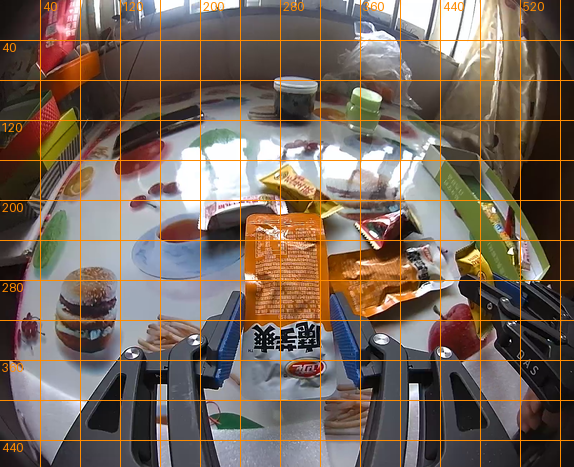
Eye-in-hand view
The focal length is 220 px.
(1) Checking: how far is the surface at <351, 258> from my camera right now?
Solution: 16.8 cm
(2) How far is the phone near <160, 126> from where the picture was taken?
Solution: 27.8 cm
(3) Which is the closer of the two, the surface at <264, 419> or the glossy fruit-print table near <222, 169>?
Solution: The surface at <264, 419>
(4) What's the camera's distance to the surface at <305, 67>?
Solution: 44.1 cm
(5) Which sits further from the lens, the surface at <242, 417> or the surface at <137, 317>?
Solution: The surface at <137, 317>
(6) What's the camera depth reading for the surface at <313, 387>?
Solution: 10.2 cm
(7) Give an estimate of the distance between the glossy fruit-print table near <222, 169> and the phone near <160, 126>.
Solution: 17.3 cm
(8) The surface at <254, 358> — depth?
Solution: 10.9 cm
